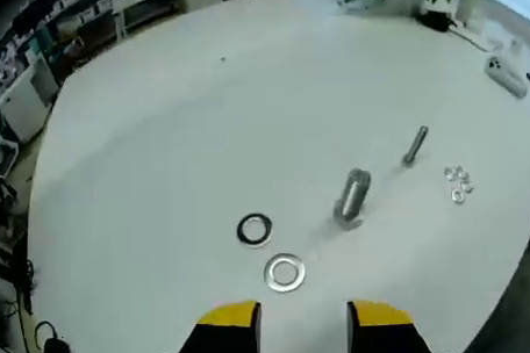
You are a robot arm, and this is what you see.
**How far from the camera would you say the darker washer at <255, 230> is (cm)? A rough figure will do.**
24 cm.

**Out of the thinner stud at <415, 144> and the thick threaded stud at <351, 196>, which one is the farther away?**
The thinner stud.

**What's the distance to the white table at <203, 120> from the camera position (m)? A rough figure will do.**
0.33 m.

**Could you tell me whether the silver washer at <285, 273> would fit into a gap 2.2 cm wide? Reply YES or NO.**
NO.

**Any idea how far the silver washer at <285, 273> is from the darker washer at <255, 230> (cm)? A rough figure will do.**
5 cm.

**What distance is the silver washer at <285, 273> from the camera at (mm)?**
217 mm.

